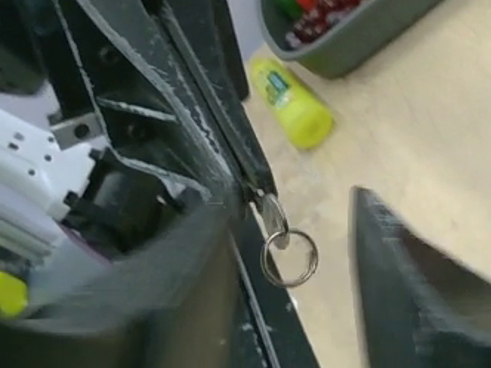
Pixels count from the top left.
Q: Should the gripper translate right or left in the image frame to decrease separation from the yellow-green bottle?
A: right
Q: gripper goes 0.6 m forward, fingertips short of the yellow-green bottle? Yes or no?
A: No.
